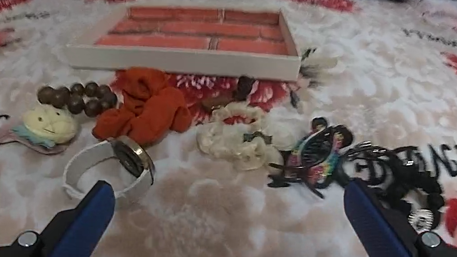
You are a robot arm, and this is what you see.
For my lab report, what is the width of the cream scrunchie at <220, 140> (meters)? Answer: Approximately 0.075 meters.
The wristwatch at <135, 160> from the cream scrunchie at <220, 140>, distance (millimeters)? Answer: Approximately 84 millimeters.
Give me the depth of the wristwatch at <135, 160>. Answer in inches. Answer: Approximately 8.1 inches.
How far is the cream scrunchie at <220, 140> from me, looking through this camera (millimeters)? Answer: Approximately 257 millimeters.
